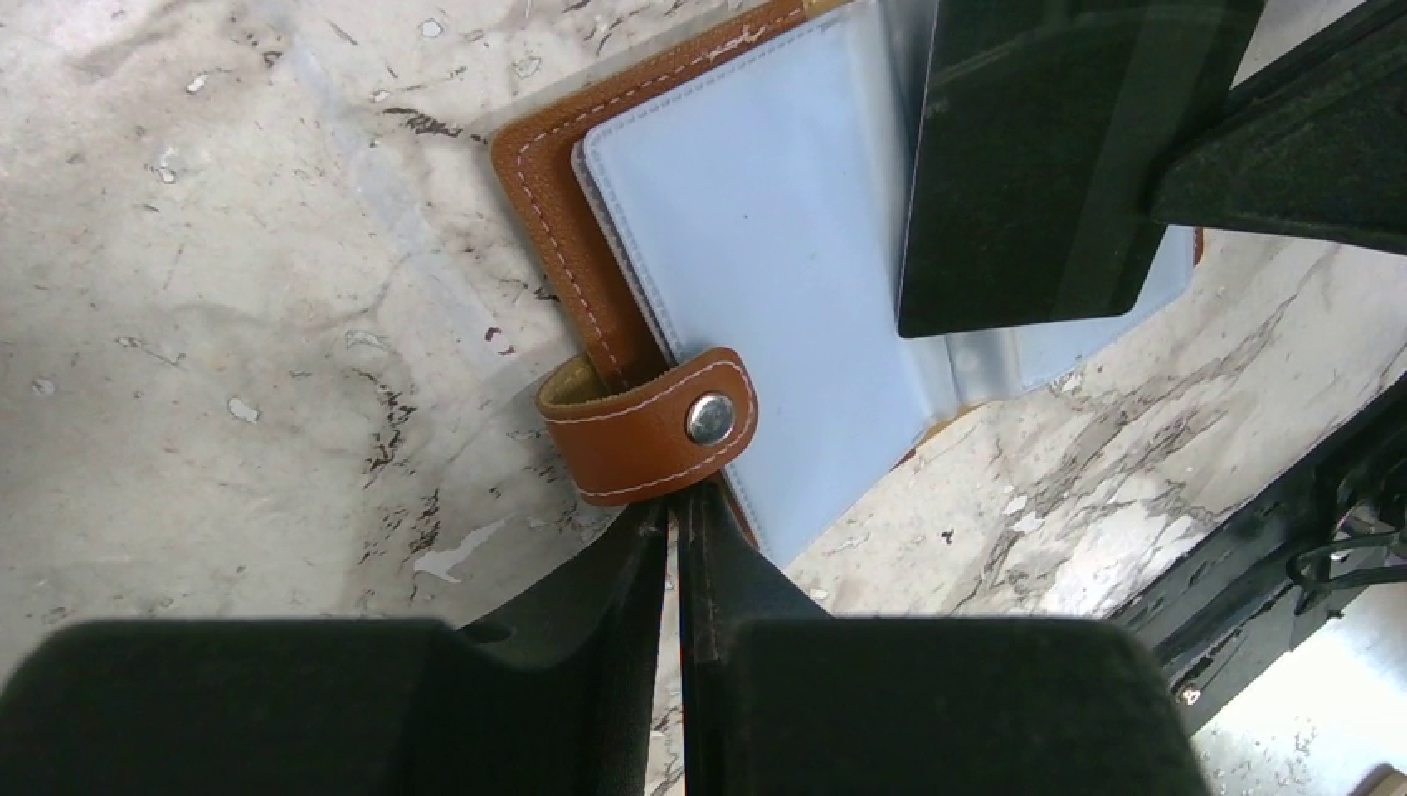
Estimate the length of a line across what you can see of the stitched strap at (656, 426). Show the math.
Real size: about 3.6 cm
Edge pixels: (549, 432), (755, 422)
Size in pixels = sqrt((755 - 549)^2 + (432 - 422)^2) = 206 px
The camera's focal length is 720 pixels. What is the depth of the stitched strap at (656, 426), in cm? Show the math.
Depth = focal length * real size / size in pixels = 720 * 3.6 / 206 = 12.6 cm
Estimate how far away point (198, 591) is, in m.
0.119
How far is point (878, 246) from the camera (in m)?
0.141
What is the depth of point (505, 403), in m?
0.130
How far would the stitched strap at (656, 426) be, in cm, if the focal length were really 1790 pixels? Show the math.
Depth = focal length * real size / size in pixels = 1790 * 3.6 / 206 = 31.3 cm
